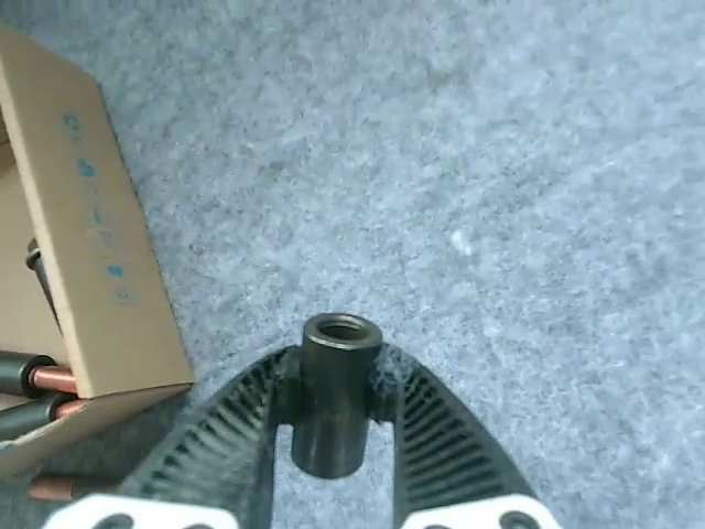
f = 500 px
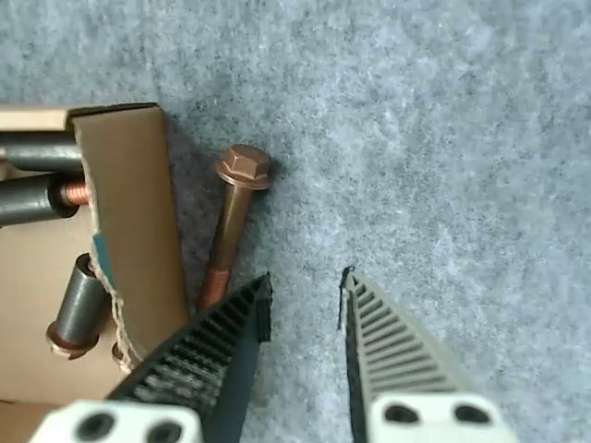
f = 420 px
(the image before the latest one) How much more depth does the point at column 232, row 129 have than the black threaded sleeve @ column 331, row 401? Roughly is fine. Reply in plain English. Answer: 96mm farther.
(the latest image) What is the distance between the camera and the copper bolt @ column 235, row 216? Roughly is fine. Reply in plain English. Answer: 151mm from the camera.
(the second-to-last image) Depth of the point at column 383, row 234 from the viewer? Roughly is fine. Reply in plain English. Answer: The camera is 178mm from the point at column 383, row 234.
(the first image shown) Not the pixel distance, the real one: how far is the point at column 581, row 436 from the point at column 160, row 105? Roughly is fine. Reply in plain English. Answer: Estimated: 209mm.
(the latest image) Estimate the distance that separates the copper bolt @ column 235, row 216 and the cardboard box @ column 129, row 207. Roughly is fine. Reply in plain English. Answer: Roughly 36mm in a straight line.
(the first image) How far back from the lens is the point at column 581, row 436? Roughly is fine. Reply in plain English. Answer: 151mm, roughly.
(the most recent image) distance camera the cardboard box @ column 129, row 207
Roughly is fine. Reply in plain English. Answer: 132mm from the camera.
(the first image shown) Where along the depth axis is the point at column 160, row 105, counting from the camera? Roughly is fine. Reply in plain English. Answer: Maybe 219mm.
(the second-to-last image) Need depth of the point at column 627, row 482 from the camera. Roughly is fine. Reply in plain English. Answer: Roughly 146mm.
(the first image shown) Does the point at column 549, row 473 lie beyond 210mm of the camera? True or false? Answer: False
